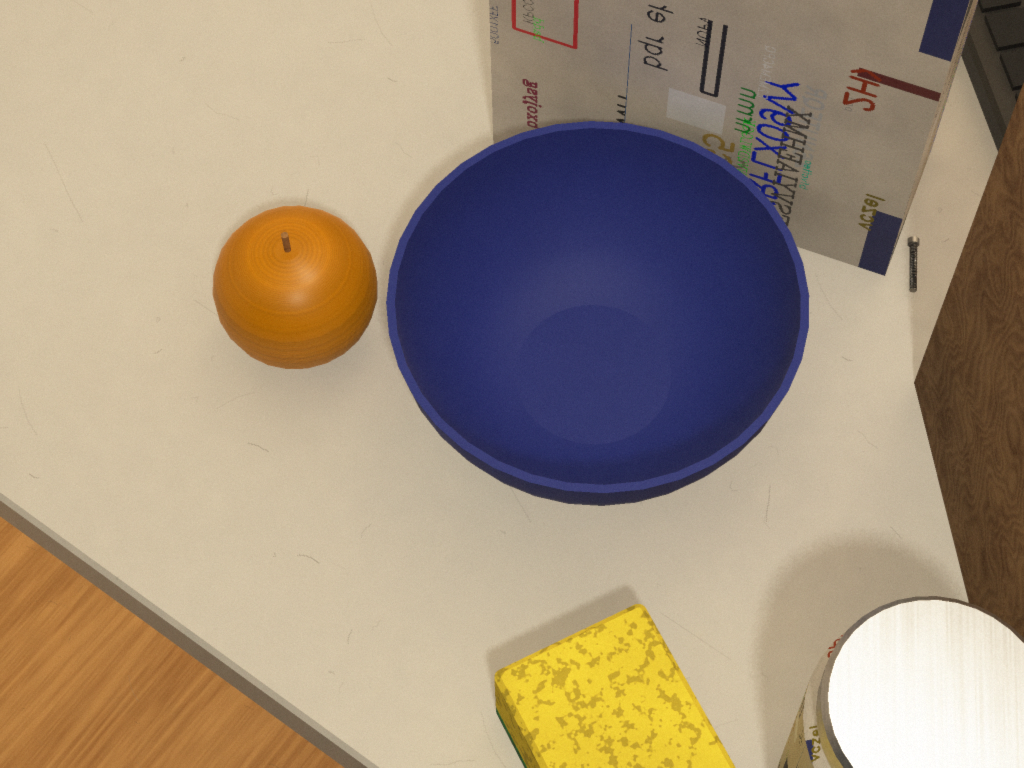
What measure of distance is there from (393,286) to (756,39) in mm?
149

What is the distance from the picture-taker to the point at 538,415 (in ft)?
2.525

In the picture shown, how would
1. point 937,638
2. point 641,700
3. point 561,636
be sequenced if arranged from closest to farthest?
point 937,638
point 641,700
point 561,636

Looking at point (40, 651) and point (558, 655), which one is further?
point (40, 651)

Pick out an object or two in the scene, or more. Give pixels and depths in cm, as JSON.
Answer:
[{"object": "bolt", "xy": [913, 246], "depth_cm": 80.1}]

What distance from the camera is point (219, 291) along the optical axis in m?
0.753

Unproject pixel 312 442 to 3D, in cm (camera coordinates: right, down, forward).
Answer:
(-7.3, 2.1, 77.0)

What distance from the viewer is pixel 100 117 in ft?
2.736

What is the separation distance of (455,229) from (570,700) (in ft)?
0.598

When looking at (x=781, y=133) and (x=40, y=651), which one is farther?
(x=40, y=651)

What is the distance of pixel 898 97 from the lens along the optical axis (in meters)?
0.699

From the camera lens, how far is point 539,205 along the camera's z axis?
780 millimetres

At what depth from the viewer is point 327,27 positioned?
0.852 metres

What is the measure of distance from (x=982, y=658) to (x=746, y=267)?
0.666 feet

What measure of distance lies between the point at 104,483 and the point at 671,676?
0.222 m

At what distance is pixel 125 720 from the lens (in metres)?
1.493

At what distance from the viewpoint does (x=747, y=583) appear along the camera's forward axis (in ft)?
2.441

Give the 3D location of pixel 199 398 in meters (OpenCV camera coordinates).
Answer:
(-0.116, 0.005, 0.778)
